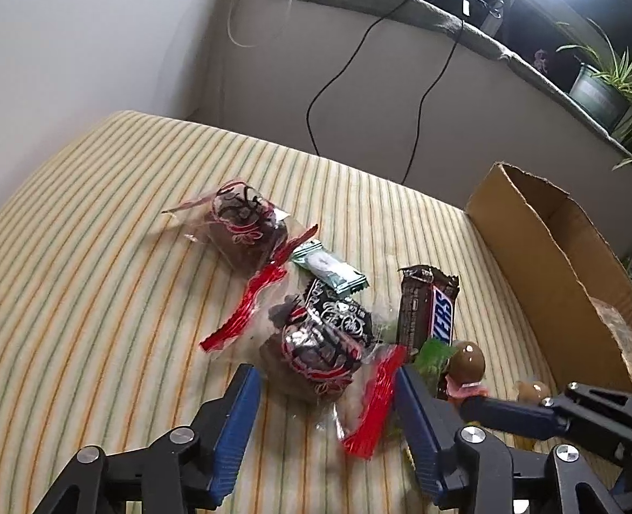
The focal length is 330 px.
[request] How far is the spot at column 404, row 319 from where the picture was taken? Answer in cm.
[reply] ~16.0 cm.
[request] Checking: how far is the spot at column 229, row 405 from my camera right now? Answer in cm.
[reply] ~8.9 cm.
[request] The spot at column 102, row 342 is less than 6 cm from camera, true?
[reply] No.
